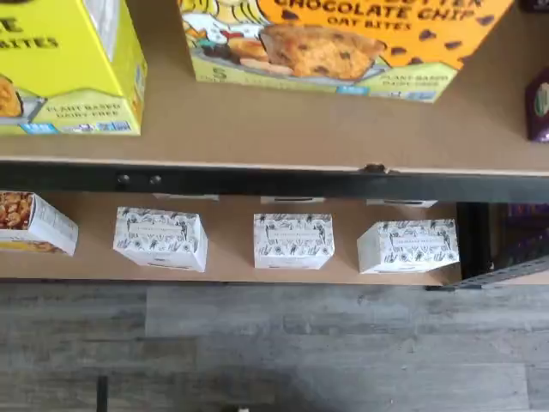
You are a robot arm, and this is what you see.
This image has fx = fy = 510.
Query: Checking: how far is the orange box near (342, 44) from my camera right now?
A: 19 cm
B: 27 cm
Result: B: 27 cm
Query: Guess how far point (167, 248) is from the lens.
A: 42 cm
B: 76 cm
Result: B: 76 cm
Query: Between the top shelf near (301, 129) and point (36, 36), what's closest to the camera?
A: point (36, 36)
B: the top shelf near (301, 129)
Result: A: point (36, 36)
Query: Is it the case that point (328, 174) lies farther from the camera than point (370, 395)?
A: Yes
B: No
Result: B: No
Query: I'm wondering how far the top shelf near (301, 129) is from the orange box near (342, 44).
A: 3 cm
B: 7 cm
C: 2 cm
D: 5 cm
Result: B: 7 cm
Query: Tell me the distance from the camera to point (458, 153).
A: 22 cm
B: 49 cm
C: 33 cm
Result: C: 33 cm
